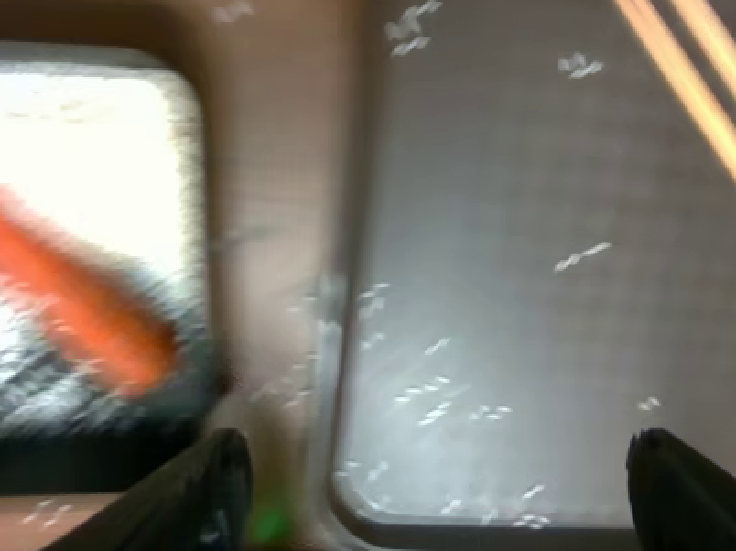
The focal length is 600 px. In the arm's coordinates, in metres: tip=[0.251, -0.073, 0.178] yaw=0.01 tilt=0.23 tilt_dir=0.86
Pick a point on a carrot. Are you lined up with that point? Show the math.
Carrot: at (107, 334)
Spot straight below the gripper: (380, 209)
Gap right in the image ≈ -0.117 m
Gap up in the image ≈ -0.047 m
Image right, in the arm's axes = (cos(yaw), sin(yaw)) = (cos(0.01), sin(0.01)) = (1.000, 0.010)
Image up, in the arm's axes = (-sin(yaw), cos(yaw)) = (-0.010, 1.000)
Move = gap right * image right + gap up * image up = -0.117 * (1.000, 0.010) + (-0.047) * (-0.010, 1.000) = (-0.117, -0.048) m
Target = tip + move = (0.251, -0.073) + (-0.117, -0.048) = (0.134, -0.121) m
Distance to move = sqrt((-0.117)^2 + (-0.048)^2) = 0.126 m
Lined up (within 0.02 m)? 0.126 >= 0.02, so no
